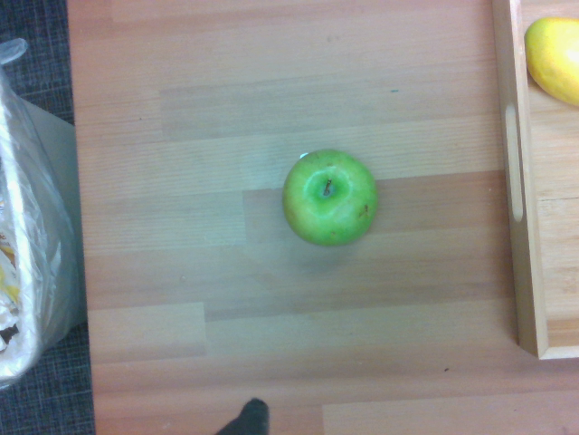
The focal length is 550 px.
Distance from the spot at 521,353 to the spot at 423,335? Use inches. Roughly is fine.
3 in
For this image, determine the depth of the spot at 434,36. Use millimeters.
412 mm
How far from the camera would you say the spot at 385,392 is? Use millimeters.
399 mm
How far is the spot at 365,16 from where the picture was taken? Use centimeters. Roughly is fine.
42 cm
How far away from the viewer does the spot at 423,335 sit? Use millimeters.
400 mm
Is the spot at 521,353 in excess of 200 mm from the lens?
yes
